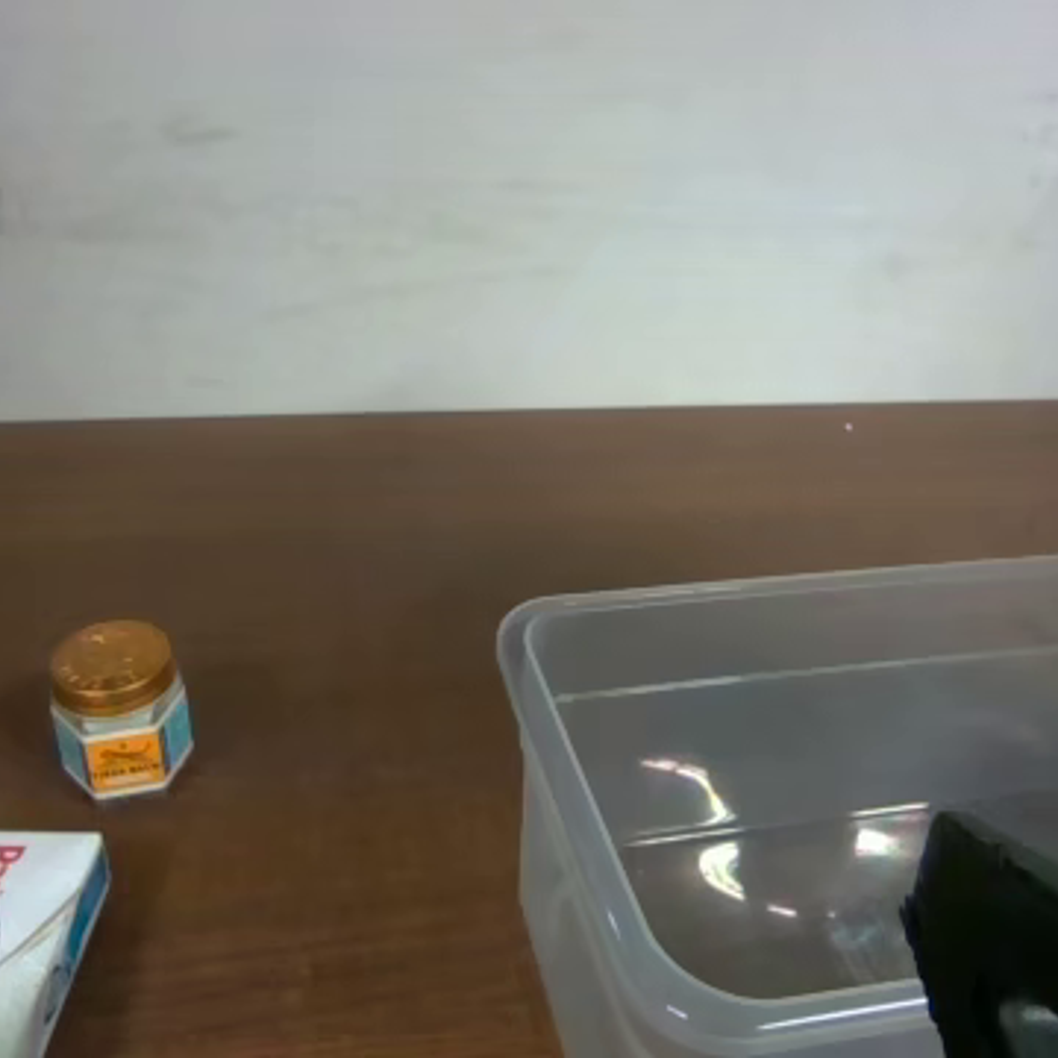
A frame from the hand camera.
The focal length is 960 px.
**Is the small jar seen at 121,709 over 9 cm wide? Return a boolean.**
False

**The container seen at 762,718 stays put; if you carried the small jar seen at 121,709 there, would you move it right or left across the image?**
Right

